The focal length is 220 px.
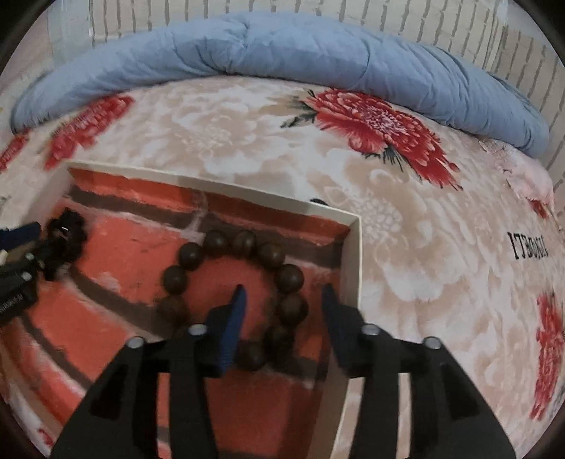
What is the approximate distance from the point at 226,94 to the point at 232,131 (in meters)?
0.129

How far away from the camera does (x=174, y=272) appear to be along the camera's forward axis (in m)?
0.124

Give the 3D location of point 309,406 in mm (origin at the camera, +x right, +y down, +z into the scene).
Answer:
(16, 106, 101)

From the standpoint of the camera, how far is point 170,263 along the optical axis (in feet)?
0.464

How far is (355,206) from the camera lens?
18.5cm

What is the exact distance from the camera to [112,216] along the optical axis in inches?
6.09

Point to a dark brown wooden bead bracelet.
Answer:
(219, 243)

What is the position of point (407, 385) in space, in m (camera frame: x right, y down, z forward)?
(0.090, 0.111, 0.108)

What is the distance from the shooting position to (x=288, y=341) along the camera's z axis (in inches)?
4.59

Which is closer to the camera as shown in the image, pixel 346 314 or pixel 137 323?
pixel 346 314

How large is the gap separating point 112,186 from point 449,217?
0.360 meters

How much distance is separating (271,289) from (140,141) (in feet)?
0.804

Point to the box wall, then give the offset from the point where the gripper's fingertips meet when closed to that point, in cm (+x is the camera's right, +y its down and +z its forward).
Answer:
[353,265], offset (4.3, -1.6, 0.1)

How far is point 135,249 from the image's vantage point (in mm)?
142

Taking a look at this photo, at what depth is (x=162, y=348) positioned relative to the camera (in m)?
0.061

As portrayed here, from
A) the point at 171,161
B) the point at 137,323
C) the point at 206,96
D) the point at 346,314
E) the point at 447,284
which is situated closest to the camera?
the point at 346,314

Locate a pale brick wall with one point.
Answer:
(282,11)

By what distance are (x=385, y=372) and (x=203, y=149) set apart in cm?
23.6

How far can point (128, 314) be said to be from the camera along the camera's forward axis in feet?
0.379

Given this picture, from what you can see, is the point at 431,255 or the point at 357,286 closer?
the point at 357,286
